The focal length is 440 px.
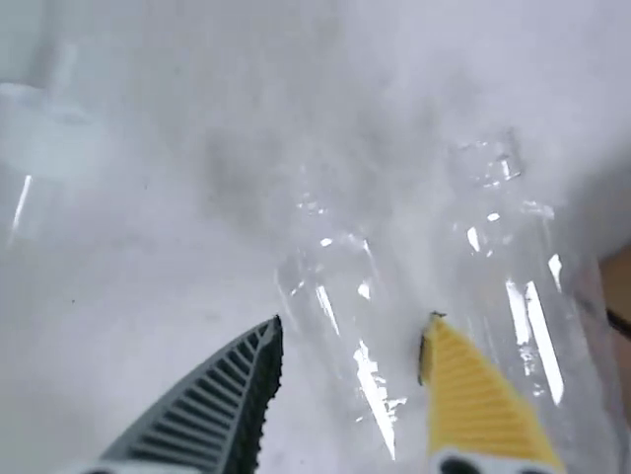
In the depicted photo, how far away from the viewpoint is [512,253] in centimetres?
15.8

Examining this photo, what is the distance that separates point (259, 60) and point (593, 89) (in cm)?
10.5

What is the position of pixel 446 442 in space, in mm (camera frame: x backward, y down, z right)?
(-83, 38, 24)

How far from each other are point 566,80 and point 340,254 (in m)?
0.090

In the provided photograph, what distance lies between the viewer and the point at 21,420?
0.166m

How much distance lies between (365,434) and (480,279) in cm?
7.7

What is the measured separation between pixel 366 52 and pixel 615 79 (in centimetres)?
8.1

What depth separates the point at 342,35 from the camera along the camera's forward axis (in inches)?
5.17

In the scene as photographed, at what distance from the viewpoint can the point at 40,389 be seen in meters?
0.163

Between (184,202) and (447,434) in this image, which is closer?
(447,434)

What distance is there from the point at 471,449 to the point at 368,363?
0.294 feet

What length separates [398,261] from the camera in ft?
0.514

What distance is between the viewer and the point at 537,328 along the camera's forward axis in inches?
6.64

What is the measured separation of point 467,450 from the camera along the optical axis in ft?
0.260

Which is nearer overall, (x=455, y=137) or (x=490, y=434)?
(x=490, y=434)

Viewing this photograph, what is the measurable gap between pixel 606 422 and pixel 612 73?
0.136 meters

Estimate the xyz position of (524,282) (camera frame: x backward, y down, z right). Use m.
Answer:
(-0.162, 0.016, 0.075)

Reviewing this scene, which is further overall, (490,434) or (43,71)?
(43,71)

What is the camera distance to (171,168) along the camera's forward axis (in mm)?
140

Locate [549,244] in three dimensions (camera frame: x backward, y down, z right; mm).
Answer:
(-158, 2, 82)

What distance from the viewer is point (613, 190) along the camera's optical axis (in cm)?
15.3
